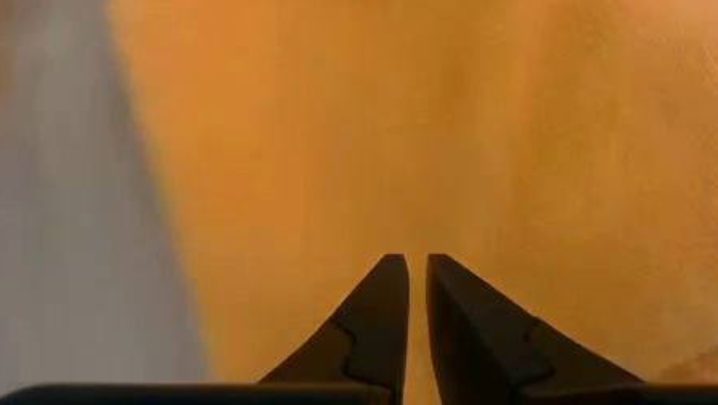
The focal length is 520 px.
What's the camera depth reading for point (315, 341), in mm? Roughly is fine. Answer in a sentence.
That's 69 mm.
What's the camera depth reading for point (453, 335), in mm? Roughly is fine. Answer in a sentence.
That's 87 mm.
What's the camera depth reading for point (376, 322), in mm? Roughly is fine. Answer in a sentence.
That's 75 mm.
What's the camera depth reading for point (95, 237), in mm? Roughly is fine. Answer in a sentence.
That's 185 mm.
